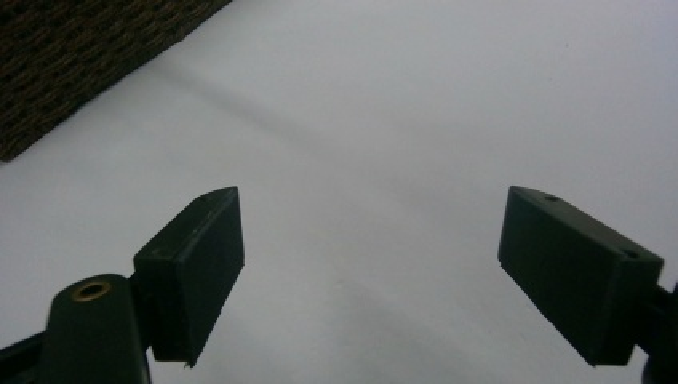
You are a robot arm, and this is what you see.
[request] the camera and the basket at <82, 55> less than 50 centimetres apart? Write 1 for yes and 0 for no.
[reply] 1
